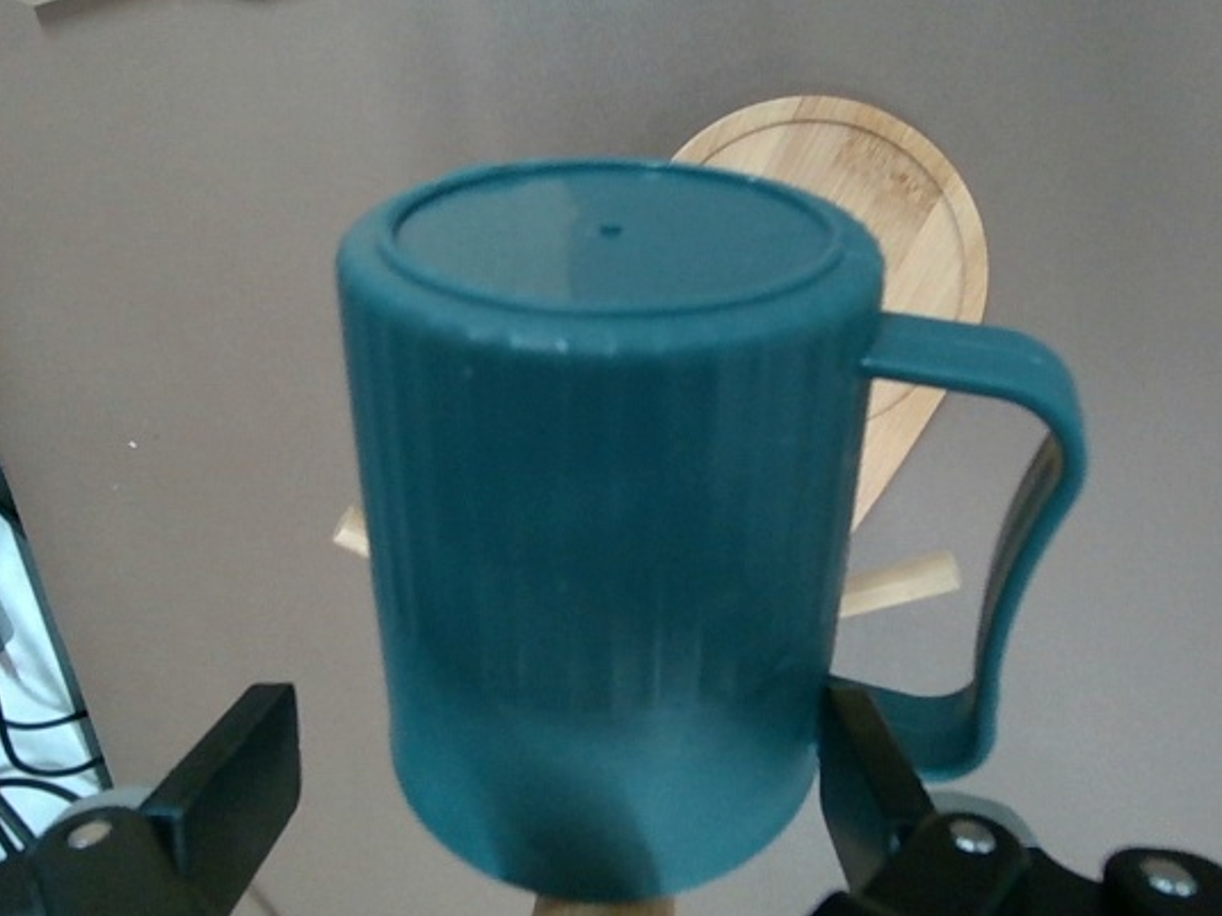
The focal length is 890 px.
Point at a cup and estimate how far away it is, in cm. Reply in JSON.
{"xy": [615, 359], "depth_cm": 9.7}
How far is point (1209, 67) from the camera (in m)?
0.322
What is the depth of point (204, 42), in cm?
35.9
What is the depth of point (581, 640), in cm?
11.5
